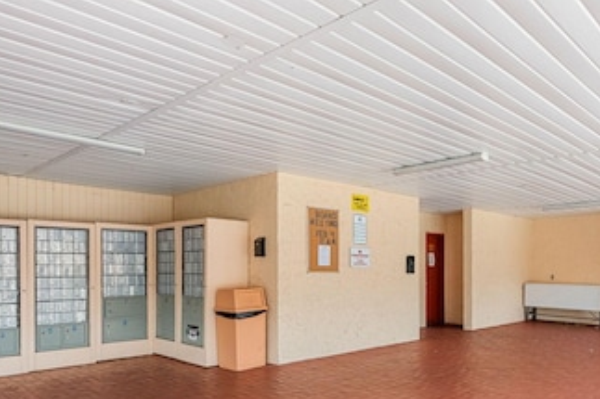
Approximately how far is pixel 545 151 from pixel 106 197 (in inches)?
241

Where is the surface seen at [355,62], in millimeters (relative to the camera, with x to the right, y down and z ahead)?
(378, -850, 3356)

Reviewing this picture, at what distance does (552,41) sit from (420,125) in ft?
5.65

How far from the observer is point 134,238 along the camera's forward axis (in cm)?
765

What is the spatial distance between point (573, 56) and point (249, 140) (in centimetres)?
307

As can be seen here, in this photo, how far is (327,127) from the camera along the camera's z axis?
15.6 feet

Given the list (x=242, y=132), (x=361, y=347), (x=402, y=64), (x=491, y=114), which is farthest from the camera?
(x=361, y=347)

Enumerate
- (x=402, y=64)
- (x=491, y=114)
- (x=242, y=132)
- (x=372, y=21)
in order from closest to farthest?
(x=372, y=21), (x=402, y=64), (x=491, y=114), (x=242, y=132)

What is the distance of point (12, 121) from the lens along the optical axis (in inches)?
190

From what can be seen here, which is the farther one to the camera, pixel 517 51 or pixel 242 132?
pixel 242 132

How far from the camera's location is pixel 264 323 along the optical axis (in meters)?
6.65

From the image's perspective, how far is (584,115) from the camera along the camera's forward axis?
4.17 metres

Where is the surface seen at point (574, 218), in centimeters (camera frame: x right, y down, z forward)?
(639, 42, 1105)

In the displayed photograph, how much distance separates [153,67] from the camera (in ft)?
11.8

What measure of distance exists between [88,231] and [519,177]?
5.90 metres

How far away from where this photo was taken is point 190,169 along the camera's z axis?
6664mm

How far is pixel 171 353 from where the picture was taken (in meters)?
7.28

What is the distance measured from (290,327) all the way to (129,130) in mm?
3178

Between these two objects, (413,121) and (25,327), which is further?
(25,327)

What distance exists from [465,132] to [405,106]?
97 centimetres

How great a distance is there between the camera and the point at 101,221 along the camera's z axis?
767 centimetres

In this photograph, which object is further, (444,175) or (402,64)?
(444,175)

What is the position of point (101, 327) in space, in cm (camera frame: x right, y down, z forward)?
(-268, 180, 716)
